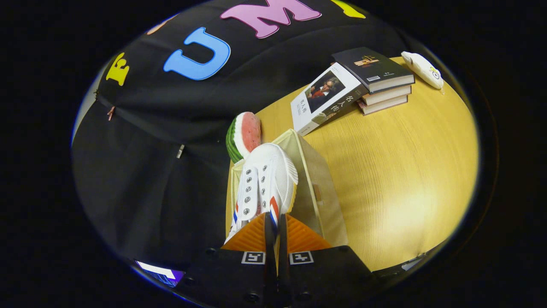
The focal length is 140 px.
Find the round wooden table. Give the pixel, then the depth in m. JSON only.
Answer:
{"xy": [397, 179], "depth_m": 0.233}

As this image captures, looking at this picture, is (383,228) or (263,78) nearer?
(383,228)

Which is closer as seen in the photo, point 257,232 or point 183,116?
point 257,232

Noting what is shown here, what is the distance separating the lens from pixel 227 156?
108.5 cm

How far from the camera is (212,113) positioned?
74.8 centimetres

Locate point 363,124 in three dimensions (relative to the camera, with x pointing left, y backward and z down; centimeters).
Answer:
(-24.7, -34.2, -11.7)

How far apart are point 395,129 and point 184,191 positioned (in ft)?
3.84

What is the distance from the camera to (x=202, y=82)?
1.822ft

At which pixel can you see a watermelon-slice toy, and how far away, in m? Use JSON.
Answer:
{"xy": [244, 134], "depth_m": 0.521}

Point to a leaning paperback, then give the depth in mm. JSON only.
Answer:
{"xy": [327, 100], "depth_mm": 343}

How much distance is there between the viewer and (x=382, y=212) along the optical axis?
0.753 ft

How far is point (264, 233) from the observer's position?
9.9 cm

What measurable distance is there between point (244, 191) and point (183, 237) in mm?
958

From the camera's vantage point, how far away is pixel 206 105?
0.69 metres

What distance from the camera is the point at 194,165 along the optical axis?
931 millimetres

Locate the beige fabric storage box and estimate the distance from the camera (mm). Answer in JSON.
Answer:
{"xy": [318, 192], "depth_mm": 207}

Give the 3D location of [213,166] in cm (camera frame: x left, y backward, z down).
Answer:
(51.8, -104.0, 6.5)

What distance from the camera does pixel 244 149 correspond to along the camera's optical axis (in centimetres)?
50.5

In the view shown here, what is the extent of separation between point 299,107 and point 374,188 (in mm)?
383

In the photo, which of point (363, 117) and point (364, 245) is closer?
point (364, 245)

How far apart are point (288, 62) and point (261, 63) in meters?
0.13
